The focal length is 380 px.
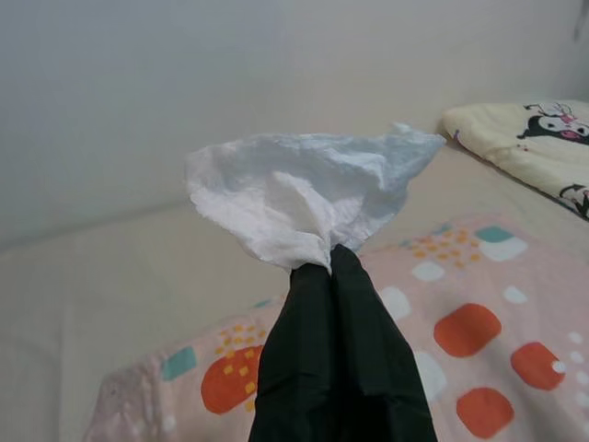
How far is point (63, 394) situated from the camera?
0.526 m

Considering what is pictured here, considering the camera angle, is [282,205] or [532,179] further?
[532,179]

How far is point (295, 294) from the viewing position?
8.2 centimetres

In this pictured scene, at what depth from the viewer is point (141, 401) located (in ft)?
1.240

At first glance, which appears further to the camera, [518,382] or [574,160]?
[574,160]

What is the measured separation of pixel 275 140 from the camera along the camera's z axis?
11.3 centimetres

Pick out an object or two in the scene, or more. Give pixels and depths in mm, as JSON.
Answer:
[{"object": "crumpled white tissue", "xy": [304, 189], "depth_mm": 115}]

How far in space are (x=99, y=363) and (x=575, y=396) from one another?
23.43 inches

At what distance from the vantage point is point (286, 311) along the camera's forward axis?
78mm

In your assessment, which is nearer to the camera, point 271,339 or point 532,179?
point 271,339

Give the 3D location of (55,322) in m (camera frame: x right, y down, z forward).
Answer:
(-0.411, 0.178, 0.635)

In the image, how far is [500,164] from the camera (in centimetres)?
91.5

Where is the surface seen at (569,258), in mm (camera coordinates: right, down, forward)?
(351, 51, 476)

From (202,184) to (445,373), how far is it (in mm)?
316

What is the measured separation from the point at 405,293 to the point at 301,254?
346 mm

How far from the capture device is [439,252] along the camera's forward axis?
0.483 meters

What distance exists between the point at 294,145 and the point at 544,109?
120.0 centimetres

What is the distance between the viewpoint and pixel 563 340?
374 mm
